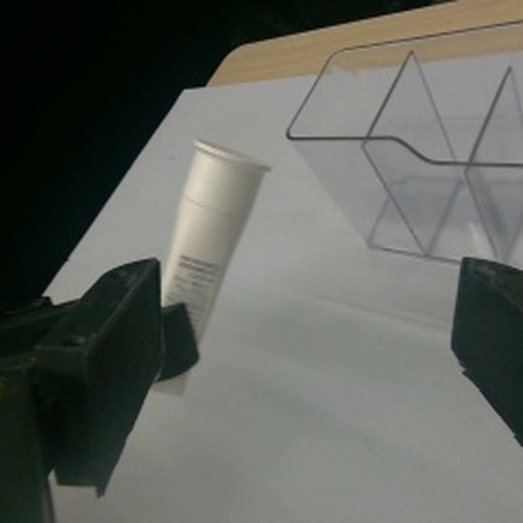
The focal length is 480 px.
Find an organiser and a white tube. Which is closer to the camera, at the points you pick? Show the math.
Organiser: at (458, 127), depth ≈ 25.0 cm
White tube: at (225, 173), depth ≈ 15.0 cm
Comparison: 15.0 < 25.0
Closer: white tube
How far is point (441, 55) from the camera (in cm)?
21.7
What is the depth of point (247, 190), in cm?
15.4
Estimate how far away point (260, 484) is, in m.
0.25
